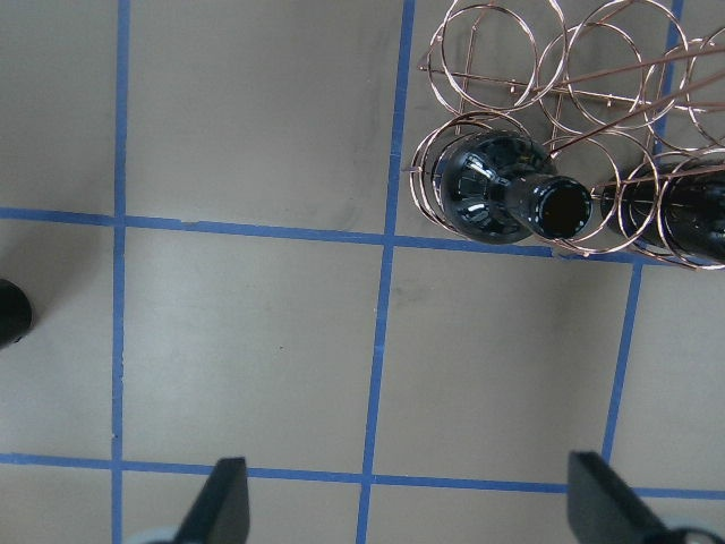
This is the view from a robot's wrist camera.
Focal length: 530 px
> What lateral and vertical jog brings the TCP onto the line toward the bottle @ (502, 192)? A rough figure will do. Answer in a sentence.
You'd go 2 inches right and 3 inches up.
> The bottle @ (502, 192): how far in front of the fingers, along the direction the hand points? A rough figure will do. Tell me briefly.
5 inches in the pointing direction.
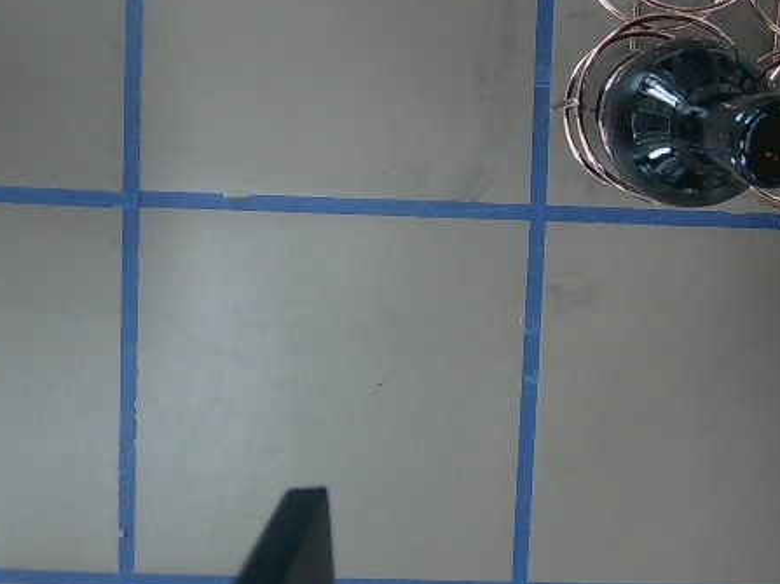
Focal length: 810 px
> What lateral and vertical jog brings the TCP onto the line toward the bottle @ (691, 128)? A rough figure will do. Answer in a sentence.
You'd go 2 inches right and 3 inches up.
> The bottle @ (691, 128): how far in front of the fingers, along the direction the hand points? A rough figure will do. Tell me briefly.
6 inches in the pointing direction.
